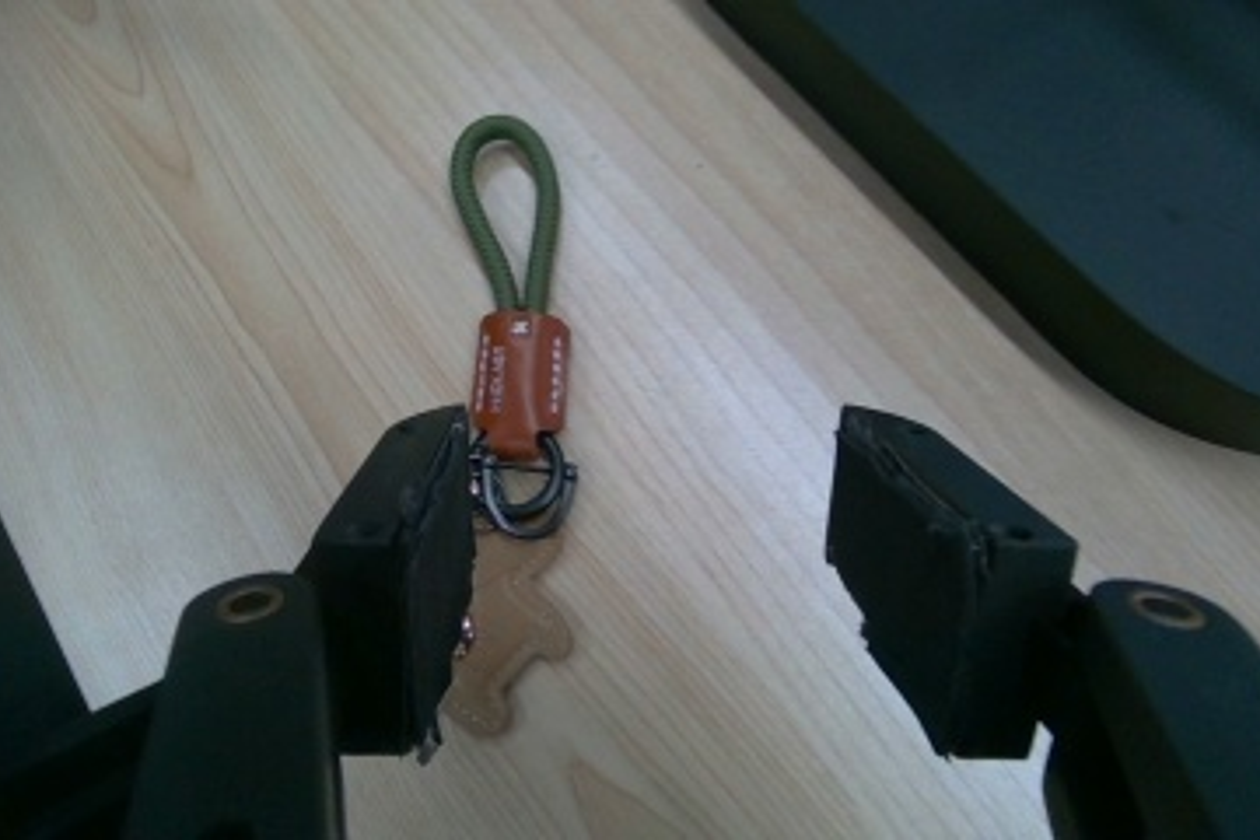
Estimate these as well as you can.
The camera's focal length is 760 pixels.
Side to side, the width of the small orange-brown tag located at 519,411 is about 2.3 centimetres.
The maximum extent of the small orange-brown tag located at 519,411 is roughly 4.0 centimetres.
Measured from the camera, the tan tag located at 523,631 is 19.3 centimetres away.
